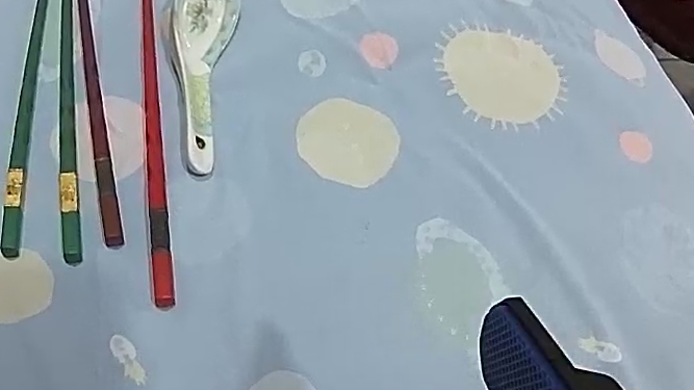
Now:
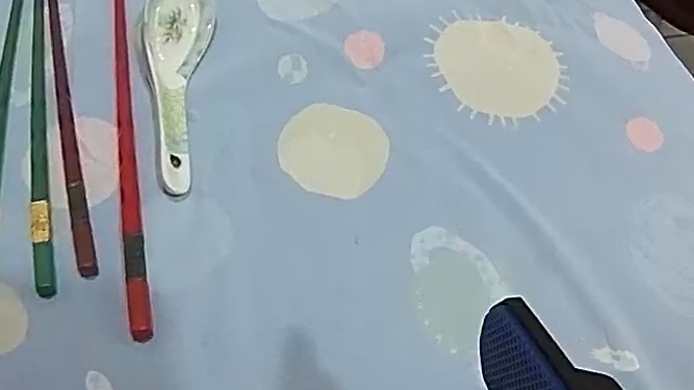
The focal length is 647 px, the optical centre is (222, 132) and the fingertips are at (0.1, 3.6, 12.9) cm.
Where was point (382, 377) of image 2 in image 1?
[385, 356]
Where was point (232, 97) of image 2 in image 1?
[253, 86]
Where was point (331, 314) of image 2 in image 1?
[340, 295]
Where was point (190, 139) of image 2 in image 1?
[214, 122]
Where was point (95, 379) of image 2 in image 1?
[119, 342]
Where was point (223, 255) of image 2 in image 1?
[242, 233]
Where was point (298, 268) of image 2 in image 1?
[312, 249]
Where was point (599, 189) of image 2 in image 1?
[592, 195]
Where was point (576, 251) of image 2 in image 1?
[569, 251]
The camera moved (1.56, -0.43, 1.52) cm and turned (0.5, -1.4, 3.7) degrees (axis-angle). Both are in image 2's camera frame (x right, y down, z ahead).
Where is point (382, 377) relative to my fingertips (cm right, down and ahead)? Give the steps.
Match in image 1: (385, 356)
Lens distortion: significant, but it mostly cancels in the depth
Corrected for the turn = (385, 356) rotated by (-0.5, 1.4, -3.7) degrees = (417, 352)
Shift in x = 417 - 382 = 35 px
Pixels from centre = 417 - 222 = 195 px
Depth = (focal length * move right - pixels from centre * move ahead) / shift = (647 * 1.56 - 195 * 1.52) / 35 = (1009.32 - 296.4) / 35 = 712.92 / 35 = 20.4 cm
Right of the camera ≈ 5.4 cm
Down from the camera ≈ 8.3 cm
From the fingertips = (right, down, depth) - fingertips = (5.4, 8.3, 20.4) - (0.1, 3.6, 12.9) = (5.3, 4.7, 7.5) cm
Between the fingers? no
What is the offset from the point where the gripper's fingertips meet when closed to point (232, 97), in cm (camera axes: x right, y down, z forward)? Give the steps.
Match in image 1: (253, 86)
Lens distortion: small
Corrected for the turn = (253, 86) rotated by (-0.5, 1.4, -3.7) degrees = (266, 89)
Shift in x = 266 - 232 = 34 px
Pixels from centre = 266 - 222 = 44 px
Depth = (focal length * move right - pixels from centre * move ahead) / shift = (647 * 1.56 - 44 * 1.52) / 34 = (1009.32 - 66.88) / 34 = 942.44 / 34 = 27.7 cm
Right of the camera = (x - centre x) * depth / focal length = (232 - 222) * 27.7 / 647 = 0.4 cm
Down from the camera = (y - centre y) * depth / focal length = (97 - 132) * 27.7 / 647 = -1.5 cm
From the fingertips = (right, down, depth) - fingertips = (0.4, -1.5, 27.7) - (0.1, 3.6, 12.9) = (0.3, -5.1, 14.8) cm
Between the fingers? no
